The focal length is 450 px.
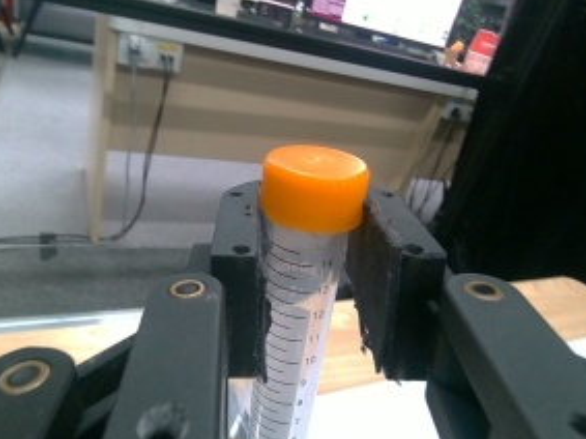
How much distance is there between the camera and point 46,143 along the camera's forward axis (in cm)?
199.4

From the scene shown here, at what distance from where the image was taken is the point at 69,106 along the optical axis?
2.503 m

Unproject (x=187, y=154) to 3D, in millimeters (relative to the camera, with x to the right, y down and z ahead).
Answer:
(-344, -212, 1432)

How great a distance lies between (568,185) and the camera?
127.8cm

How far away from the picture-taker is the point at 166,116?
1334mm

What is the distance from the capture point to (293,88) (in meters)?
1.461

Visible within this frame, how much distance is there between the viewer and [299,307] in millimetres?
105

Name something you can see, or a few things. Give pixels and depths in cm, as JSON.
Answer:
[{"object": "orange-capped tube", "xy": [299, 278], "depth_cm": 10.2}]

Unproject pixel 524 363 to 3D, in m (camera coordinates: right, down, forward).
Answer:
(0.029, 0.018, 0.058)

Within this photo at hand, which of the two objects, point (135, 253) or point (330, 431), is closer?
point (330, 431)

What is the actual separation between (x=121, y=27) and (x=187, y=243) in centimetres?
75.8

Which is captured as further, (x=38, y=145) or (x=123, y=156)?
(x=38, y=145)

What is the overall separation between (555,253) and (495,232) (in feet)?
0.589

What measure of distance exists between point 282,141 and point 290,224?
4.884ft

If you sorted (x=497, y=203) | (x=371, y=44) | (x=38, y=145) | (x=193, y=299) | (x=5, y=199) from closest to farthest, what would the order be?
(x=193, y=299) < (x=497, y=203) < (x=5, y=199) < (x=371, y=44) < (x=38, y=145)

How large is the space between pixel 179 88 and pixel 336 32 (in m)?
0.717

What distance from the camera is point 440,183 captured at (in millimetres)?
1908

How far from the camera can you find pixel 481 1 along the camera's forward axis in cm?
202.3
